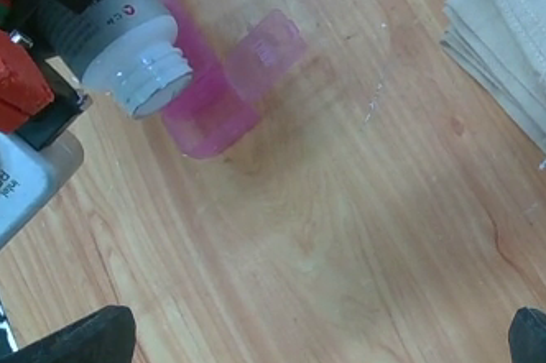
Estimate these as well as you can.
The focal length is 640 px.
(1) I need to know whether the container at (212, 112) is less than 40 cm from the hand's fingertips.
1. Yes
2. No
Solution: 1.
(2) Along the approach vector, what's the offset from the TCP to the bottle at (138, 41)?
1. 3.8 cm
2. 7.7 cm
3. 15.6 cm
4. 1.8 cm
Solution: 3.
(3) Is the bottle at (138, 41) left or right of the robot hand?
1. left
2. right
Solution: 1.
